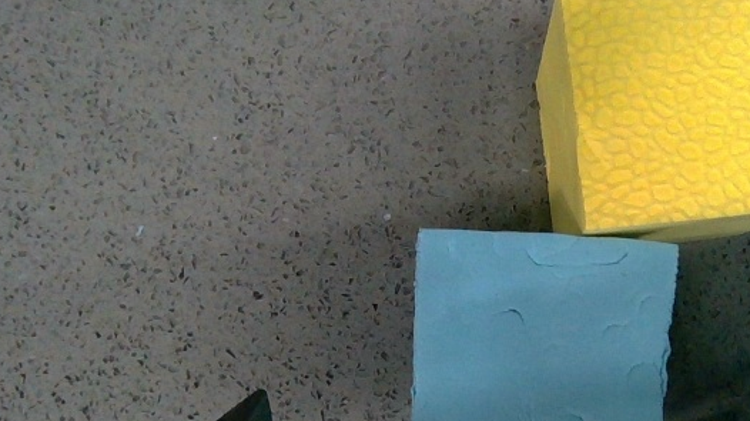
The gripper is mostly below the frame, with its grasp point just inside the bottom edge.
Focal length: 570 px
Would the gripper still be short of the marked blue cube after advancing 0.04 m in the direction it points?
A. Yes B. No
B.
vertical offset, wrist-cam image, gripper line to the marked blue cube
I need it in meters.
up by 0.003 m
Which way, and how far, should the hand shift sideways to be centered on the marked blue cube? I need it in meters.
right by 0.011 m
